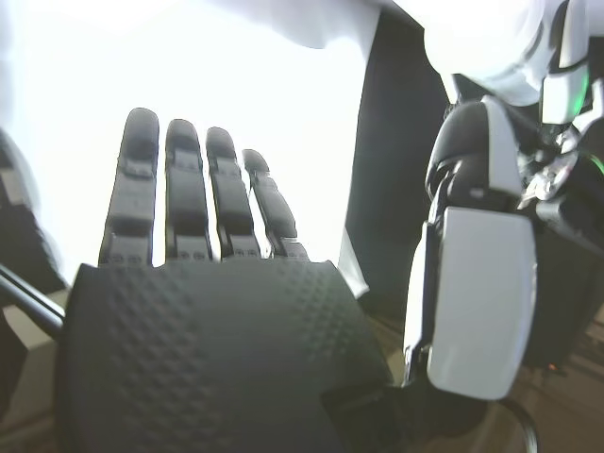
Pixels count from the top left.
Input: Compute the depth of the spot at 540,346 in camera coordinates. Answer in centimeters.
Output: Maybe 89.9 cm.
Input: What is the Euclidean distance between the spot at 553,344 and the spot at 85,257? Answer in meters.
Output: Around 1.200 m, point to point.
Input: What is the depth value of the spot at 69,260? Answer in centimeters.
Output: Around 38.8 cm.
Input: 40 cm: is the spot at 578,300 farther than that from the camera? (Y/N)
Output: Y.
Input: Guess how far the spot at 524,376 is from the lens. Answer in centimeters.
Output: About 207.4 cm from the camera.
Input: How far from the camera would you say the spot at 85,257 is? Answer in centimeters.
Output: Roughly 39.9 cm from the viewpoint.
